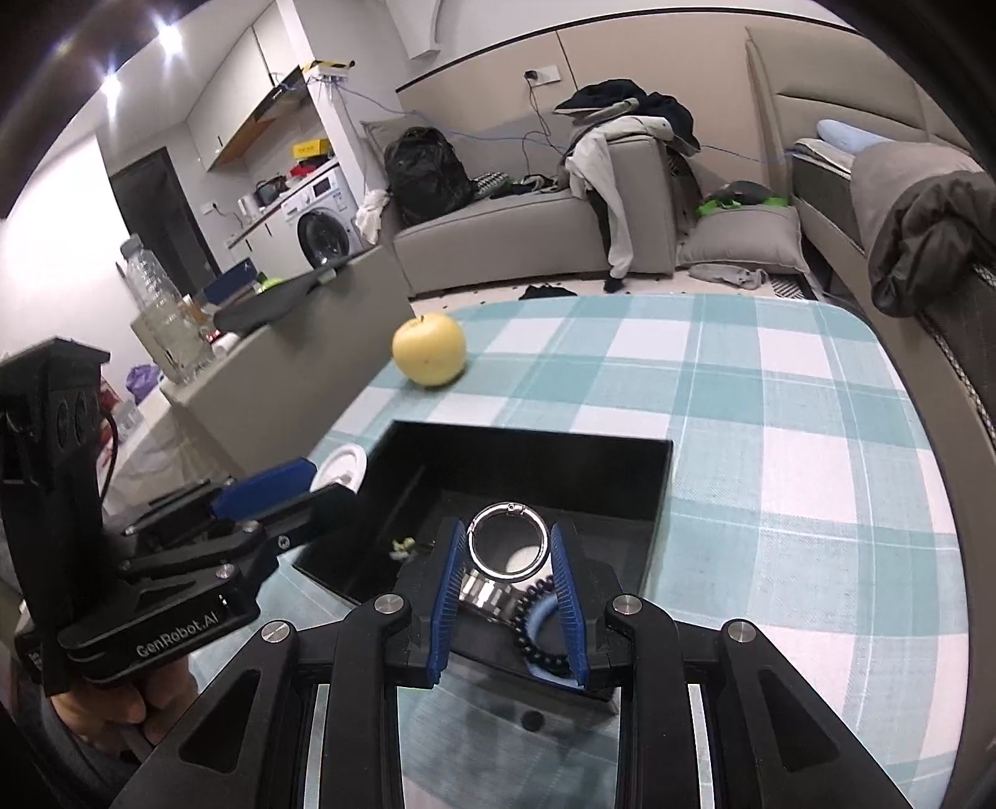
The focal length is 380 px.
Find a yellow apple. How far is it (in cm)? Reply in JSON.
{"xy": [430, 343], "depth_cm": 35.3}
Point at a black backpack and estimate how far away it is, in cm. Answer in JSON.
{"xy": [430, 183], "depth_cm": 132.2}
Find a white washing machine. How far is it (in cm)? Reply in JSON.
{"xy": [319, 211], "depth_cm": 168.4}
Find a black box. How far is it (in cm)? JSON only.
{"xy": [427, 473], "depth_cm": 26.6}
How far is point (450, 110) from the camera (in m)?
1.48
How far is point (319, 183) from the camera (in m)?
1.57
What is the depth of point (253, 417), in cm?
37.2
